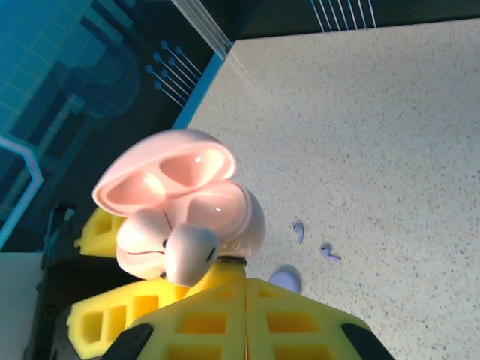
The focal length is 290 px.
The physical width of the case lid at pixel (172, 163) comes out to 0.8 inches.
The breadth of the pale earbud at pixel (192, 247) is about 0.5 inches.
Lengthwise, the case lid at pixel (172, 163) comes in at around 1.7 inches.
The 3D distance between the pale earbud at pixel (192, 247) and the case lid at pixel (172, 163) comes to 1.1 inches.
